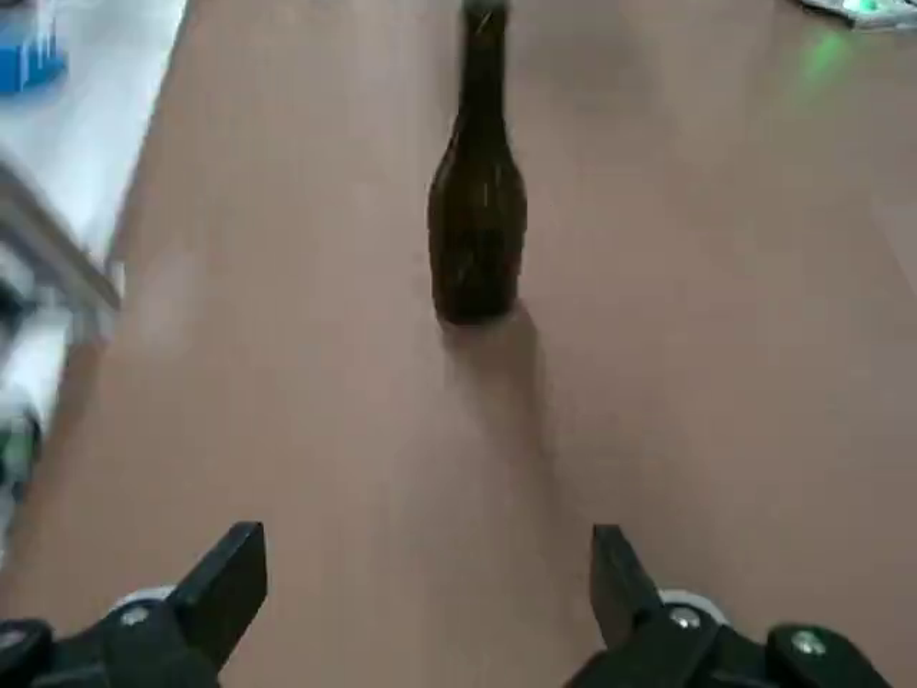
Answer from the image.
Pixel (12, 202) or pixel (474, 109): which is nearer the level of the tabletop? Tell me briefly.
It's pixel (12, 202).
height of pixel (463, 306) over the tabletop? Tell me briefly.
Its height is 2.6 centimeters.
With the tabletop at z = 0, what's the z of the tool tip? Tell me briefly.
The tips are 31.2 centimeters up.
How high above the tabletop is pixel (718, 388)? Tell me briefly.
Its height is 0.0 centimeters.
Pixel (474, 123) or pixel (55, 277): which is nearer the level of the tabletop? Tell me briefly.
It's pixel (55, 277).
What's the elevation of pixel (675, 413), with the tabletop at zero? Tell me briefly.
It's 0.0 centimeters up.
